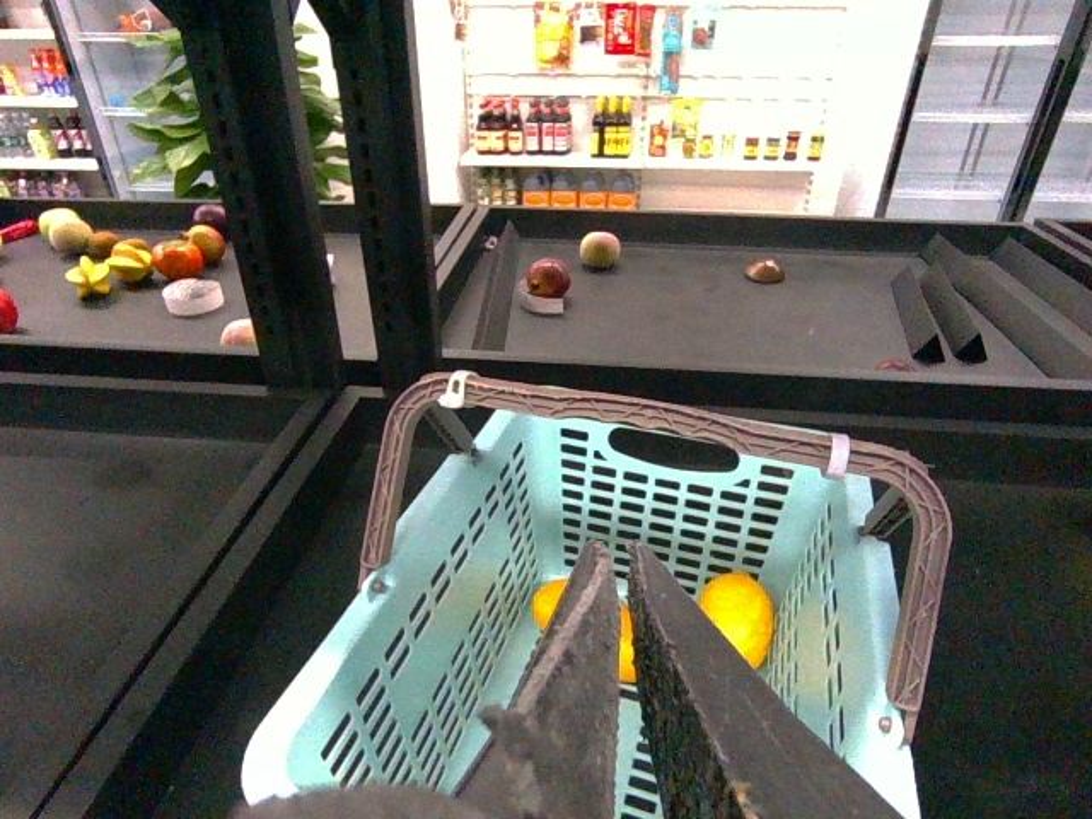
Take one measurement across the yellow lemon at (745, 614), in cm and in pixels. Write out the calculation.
True span ≈ 6.3 cm
Endpoints: (714, 579), (770, 641)
Span in the image = √((770 - 714)² + (641 - 579)²) = 84 px
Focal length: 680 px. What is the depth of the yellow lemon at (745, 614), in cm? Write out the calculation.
Distance = focal length · true span / span in the image = 680 · 6.3 / 84 = 51.0 cm
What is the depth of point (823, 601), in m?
0.45
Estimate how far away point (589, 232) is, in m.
1.57
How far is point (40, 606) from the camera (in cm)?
62.2
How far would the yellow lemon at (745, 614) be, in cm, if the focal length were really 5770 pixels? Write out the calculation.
Distance = focal length · true span / span in the image = 5770 · 6.3 / 84 = 432.8 cm
